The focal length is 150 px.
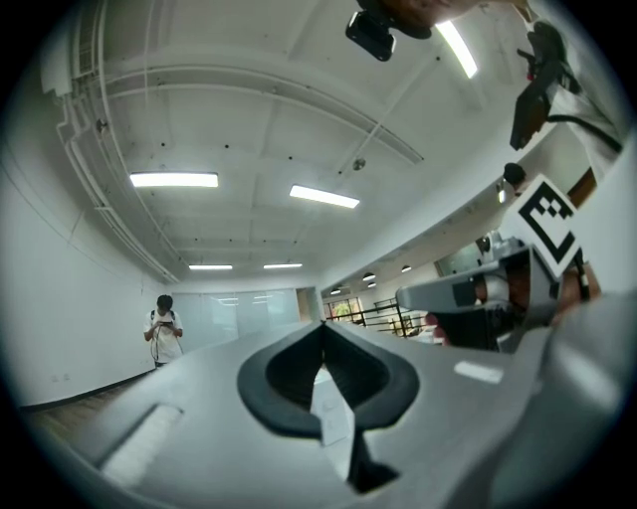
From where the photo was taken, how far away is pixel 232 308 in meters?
3.930

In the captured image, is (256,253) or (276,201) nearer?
(276,201)

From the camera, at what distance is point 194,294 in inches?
142.18

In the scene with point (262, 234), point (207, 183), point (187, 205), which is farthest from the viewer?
point (262, 234)

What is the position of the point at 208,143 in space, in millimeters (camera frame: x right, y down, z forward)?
(-1567, -1502, 1559)

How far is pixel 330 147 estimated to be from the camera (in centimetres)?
213.2

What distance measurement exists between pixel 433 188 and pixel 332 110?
2166mm

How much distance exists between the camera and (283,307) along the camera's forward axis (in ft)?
15.005

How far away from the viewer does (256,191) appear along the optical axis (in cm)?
260.5

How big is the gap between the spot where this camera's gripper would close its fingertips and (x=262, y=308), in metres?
4.889

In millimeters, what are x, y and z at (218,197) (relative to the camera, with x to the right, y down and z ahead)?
(-1920, -997, 2450)

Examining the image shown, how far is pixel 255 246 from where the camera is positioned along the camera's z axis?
4.123 metres

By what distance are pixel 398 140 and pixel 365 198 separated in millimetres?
1475

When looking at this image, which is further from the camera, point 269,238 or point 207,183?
point 269,238

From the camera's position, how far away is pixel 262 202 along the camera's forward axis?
2.862 m

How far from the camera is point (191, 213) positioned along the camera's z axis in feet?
8.309

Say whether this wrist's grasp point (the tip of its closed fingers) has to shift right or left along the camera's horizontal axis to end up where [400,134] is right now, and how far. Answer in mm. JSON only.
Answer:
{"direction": "right", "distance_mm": 1214}

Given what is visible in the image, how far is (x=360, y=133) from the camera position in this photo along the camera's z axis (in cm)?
195.2

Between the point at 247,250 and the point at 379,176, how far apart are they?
12.896ft

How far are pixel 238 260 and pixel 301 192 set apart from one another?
388.4cm

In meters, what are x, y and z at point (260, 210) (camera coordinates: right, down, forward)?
(-1.270, -0.847, 3.033)

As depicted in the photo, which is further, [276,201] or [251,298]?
[251,298]

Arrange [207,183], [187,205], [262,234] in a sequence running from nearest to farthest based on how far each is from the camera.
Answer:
1. [207,183]
2. [187,205]
3. [262,234]

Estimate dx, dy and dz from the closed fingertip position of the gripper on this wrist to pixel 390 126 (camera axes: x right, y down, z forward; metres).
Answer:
(1.003, -1.807, 1.545)

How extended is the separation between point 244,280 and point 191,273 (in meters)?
1.750

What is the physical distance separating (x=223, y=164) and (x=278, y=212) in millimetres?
1486

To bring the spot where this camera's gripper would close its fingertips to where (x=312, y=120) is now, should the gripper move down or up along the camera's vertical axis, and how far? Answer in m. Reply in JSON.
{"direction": "up", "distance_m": 1.849}
